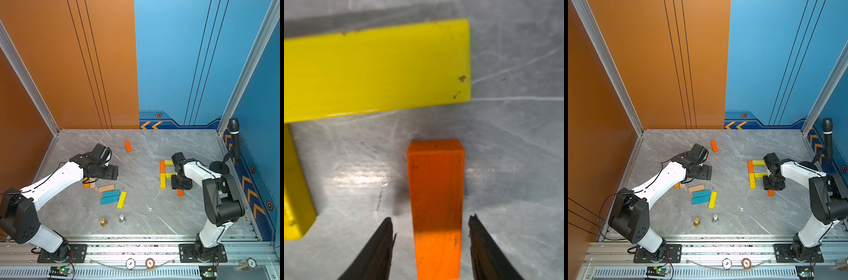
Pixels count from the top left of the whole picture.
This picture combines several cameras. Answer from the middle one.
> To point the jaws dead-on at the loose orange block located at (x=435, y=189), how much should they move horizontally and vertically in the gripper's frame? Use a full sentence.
To aim the arm at the loose orange block located at (x=435, y=189), jog it 0.1 cm to the right and 2.8 cm up.
